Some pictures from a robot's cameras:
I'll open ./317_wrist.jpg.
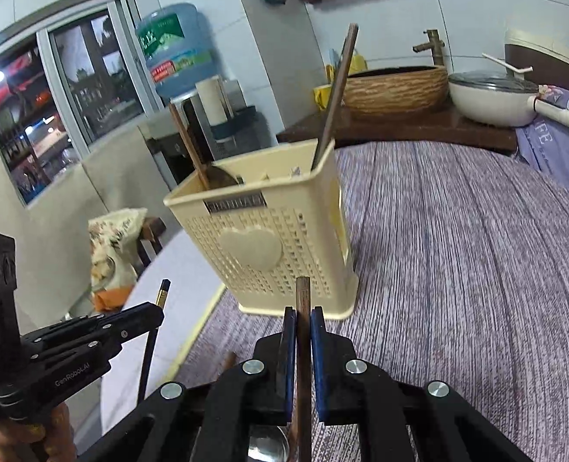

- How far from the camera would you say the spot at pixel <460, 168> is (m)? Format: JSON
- {"answer_m": 0.393}
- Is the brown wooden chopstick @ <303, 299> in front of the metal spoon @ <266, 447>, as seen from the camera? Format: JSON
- {"answer": true}
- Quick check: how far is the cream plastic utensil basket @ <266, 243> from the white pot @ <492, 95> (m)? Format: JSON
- {"answer_m": 0.648}
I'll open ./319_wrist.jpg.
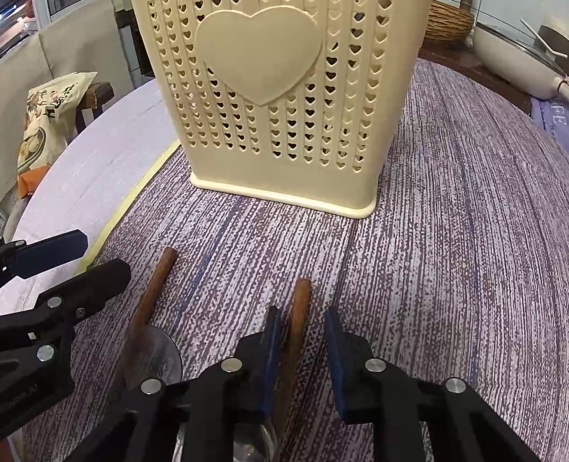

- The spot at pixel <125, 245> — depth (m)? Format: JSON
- {"answer_m": 0.160}
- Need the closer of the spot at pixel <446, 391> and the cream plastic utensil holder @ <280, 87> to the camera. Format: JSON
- {"answer": "spot at pixel <446, 391>"}
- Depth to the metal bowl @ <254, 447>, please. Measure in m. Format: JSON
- {"answer_m": 0.081}
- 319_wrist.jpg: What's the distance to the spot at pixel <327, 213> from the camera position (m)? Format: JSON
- {"answer_m": 0.168}
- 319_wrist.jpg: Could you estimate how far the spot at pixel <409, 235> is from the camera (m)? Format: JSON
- {"answer_m": 0.154}
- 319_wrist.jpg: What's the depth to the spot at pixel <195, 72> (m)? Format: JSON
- {"answer_m": 0.112}
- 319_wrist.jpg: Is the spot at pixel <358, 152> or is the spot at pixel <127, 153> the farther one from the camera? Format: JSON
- {"answer": "spot at pixel <127, 153>"}
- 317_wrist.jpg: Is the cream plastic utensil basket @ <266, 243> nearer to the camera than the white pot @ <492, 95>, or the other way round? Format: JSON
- {"answer": "cream plastic utensil basket"}
